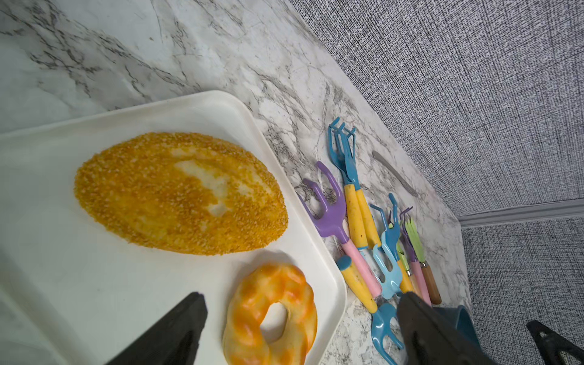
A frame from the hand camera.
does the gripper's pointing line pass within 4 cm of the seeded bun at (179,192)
No
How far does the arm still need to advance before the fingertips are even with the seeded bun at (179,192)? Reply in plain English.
The forward offset of the seeded bun at (179,192) from the gripper's fingertips along the tool axis is 6.4 cm.
